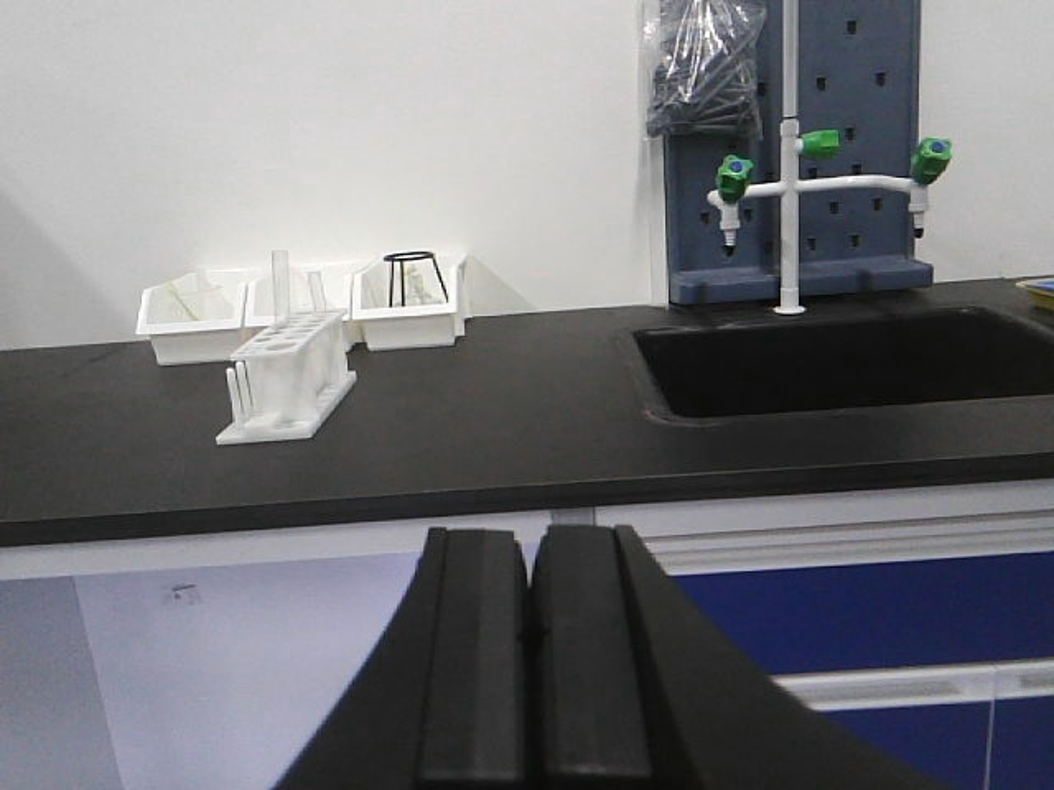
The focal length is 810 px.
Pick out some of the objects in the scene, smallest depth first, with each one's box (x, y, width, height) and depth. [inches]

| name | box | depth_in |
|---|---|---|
| white plastic rack | [216, 311, 141, 133] | 34.7 |
| white lab faucet | [707, 0, 245, 314] | 39.5 |
| black sink | [634, 308, 420, 115] | 47.5 |
| white plastic tray | [351, 253, 120, 98] | 48.0 |
| clear plastic bag | [644, 0, 122, 137] | 49.1 |
| black wire stand | [384, 250, 66, 58] | 49.3 |
| blue pegboard | [665, 0, 267, 304] | 50.9 |
| white plastic tray | [137, 270, 117, 95] | 51.2 |
| white plastic tray | [245, 260, 121, 91] | 55.8 |

